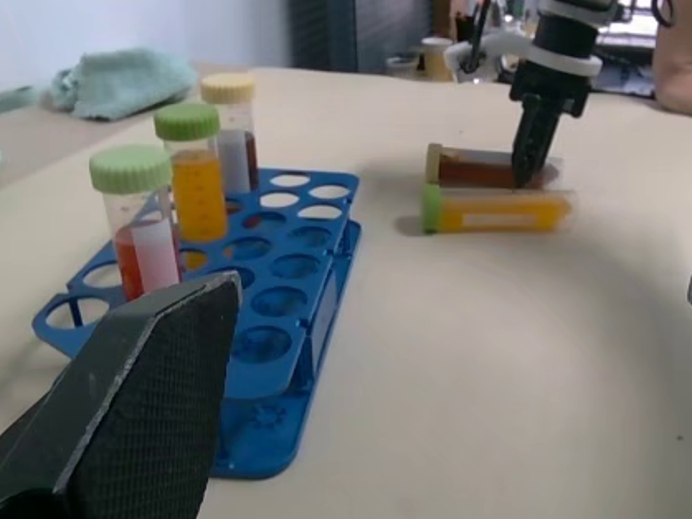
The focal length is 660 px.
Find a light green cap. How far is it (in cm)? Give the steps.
Position in the image: (129, 169)
Opposite edges: (90, 170), (170, 170)
Span in the image = 170 - 90 = 80 px
True span ≈ 3.3 cm
Distance from the camera = focal length * true span / span in the image = 660 * 3.3 / 80 = 27.2 cm
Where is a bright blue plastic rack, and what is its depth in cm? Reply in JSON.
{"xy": [291, 252], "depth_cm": 36.2}
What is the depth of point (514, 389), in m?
0.34
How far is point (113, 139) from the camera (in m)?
0.69
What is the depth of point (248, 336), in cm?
29.7
